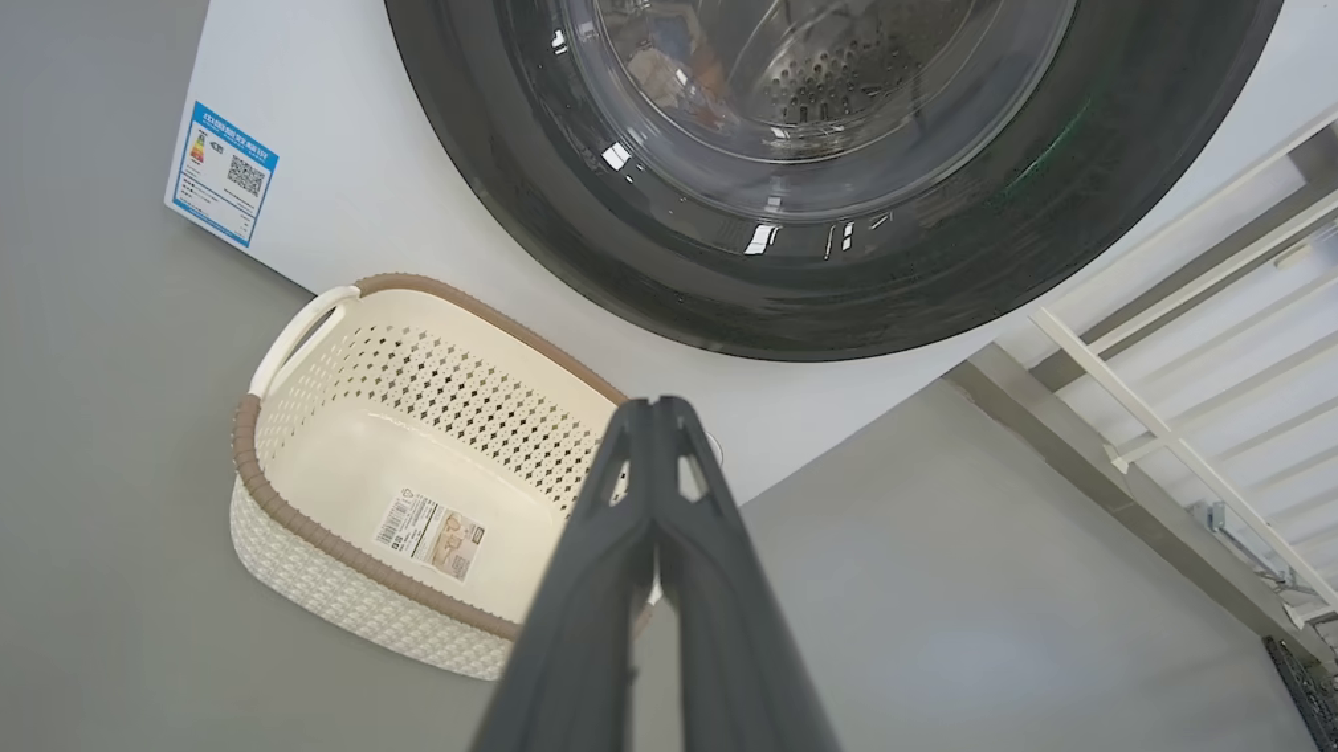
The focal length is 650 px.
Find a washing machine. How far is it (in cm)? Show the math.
Position in the image: (747, 94)
Edge pixels: (171, 168), (1241, 168)
Size in pixels = 1241 - 171 = 1070 px
Actual size ≈ 73.0 cm
Depth = focal length · actual size / size in pixels = 650 · 73.0 / 1070 = 44.3 cm
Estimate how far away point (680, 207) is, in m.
0.425
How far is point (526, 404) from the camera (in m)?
0.533
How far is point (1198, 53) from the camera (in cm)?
31.1
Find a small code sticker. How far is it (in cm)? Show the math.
Position in the image: (436, 535)
Edge pixels: (387, 513), (475, 553)
Size in pixels = √((475 - 387)² + (553 - 513)²) = 97 px
Actual size ≈ 7.3 cm
Depth = focal length · actual size / size in pixels = 650 · 7.3 / 97 = 48.9 cm
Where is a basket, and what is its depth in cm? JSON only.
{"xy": [417, 425], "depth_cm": 53.6}
